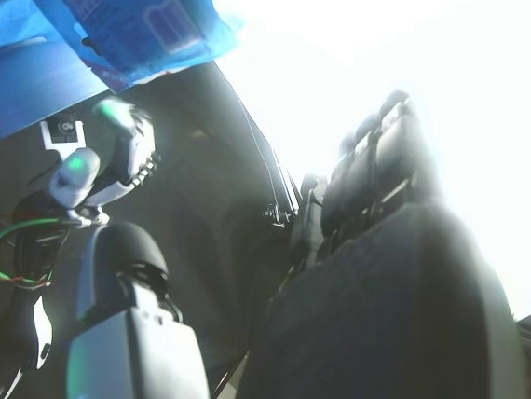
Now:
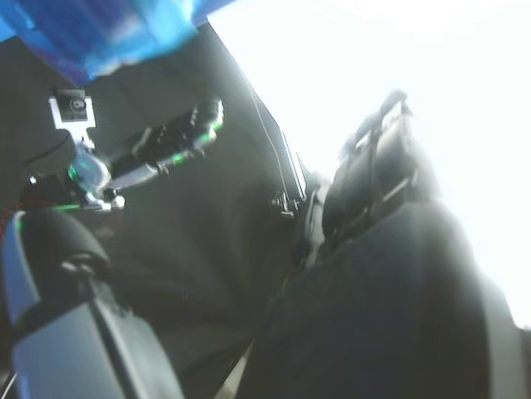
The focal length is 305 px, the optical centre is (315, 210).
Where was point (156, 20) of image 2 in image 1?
[213, 38]
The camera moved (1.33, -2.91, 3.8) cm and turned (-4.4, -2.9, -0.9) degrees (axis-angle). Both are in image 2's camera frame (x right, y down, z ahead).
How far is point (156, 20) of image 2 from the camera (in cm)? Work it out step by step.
Match in image 1: (213, 38)
Lens distortion: small
Without the rotation = (213, 38) rotated by (4.4, 2.9, 0.9) degrees = (228, 7)
Parallax in x = 228 - 156 = 72 px
Pixels from centre = 228 - 315 = -87 px
Depth = (focal length * move right - pixels from centre * move ahead) / parallax = (305 * 1.33 - (-87) * 3.8) / 72 = (405.65 - (-330.6)) / 72 = 736.25 / 72 = 10.2 cm
